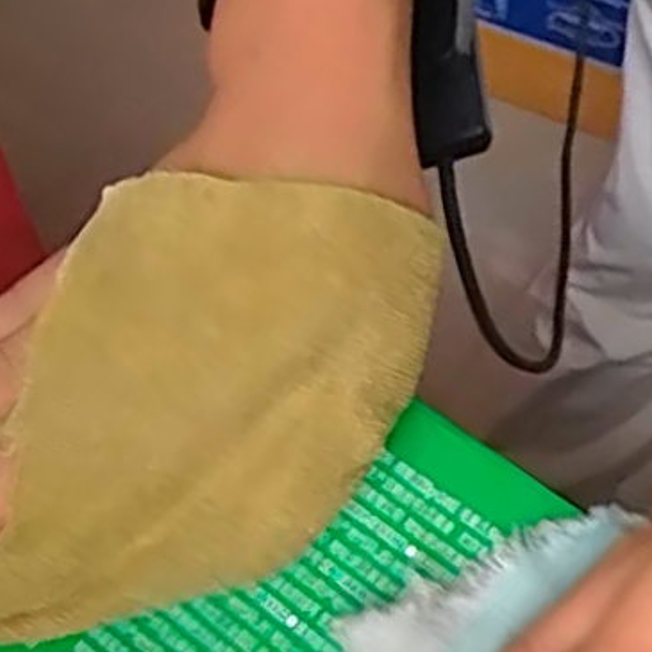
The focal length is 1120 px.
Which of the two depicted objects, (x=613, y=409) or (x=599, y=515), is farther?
(x=613, y=409)

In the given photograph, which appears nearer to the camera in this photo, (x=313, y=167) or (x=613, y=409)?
(x=313, y=167)

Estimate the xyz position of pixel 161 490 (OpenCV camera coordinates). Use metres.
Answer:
(-0.041, 0.041, 0.275)

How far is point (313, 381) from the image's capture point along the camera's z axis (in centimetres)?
28.1

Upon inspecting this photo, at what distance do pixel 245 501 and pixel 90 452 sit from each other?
40 millimetres

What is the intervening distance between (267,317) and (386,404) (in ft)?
0.125

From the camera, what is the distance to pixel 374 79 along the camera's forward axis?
11.62 inches

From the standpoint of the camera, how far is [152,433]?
0.904 feet

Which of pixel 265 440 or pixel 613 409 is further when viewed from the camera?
pixel 613 409

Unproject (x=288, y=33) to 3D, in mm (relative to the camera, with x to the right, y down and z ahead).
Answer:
(-10, -75, 297)

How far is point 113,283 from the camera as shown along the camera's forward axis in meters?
0.292

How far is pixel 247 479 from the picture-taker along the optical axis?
280mm

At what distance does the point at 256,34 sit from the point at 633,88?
38.7 centimetres

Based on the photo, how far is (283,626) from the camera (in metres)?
0.278

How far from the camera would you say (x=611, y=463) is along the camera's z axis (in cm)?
85.1

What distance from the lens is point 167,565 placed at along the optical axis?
27.6cm

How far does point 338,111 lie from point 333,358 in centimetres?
6.3

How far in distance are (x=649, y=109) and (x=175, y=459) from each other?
446mm

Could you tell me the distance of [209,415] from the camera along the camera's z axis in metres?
0.277

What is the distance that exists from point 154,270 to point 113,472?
5.3cm

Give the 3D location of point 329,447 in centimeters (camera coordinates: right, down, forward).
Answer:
(0.1, 3.0, 27.9)
